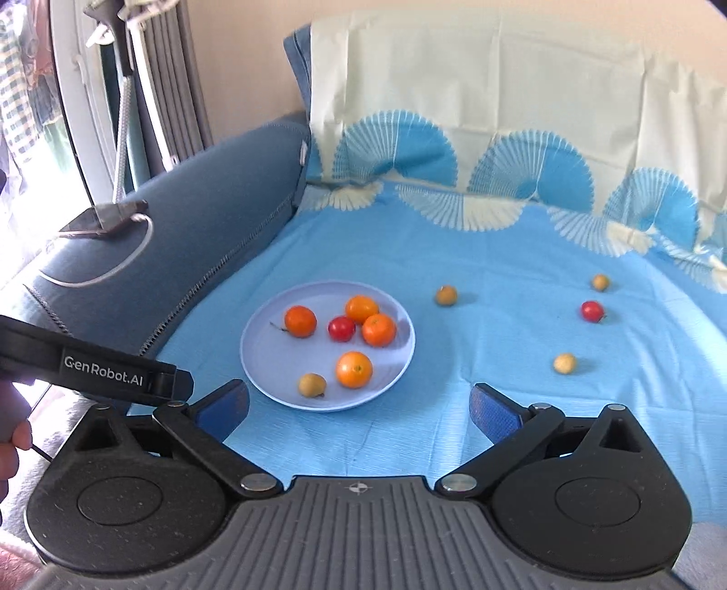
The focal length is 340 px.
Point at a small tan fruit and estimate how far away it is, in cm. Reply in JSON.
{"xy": [311, 385], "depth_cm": 32.3}
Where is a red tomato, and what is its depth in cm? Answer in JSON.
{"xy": [341, 328], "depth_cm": 37.7}
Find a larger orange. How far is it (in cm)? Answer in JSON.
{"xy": [354, 369], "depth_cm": 32.4}
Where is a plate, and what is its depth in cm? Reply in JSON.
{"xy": [276, 359], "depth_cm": 36.8}
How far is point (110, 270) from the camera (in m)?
0.302
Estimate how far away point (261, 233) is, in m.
0.561
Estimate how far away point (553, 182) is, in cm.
55.9
